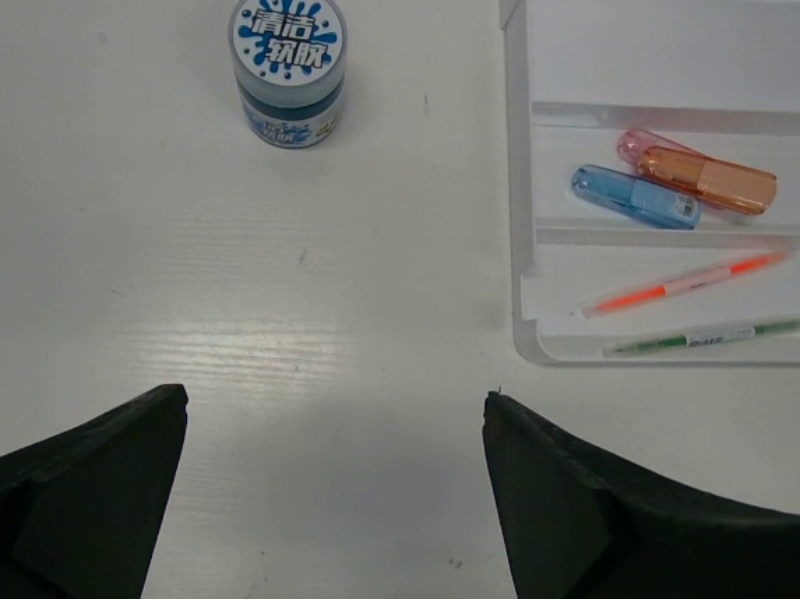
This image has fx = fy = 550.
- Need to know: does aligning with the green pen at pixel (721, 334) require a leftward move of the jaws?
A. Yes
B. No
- B.
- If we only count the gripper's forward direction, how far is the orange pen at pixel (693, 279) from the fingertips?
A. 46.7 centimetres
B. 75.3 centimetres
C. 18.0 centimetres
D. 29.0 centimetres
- C.
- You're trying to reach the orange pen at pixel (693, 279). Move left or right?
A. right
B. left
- A.
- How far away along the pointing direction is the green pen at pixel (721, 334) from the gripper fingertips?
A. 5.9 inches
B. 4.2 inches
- A.
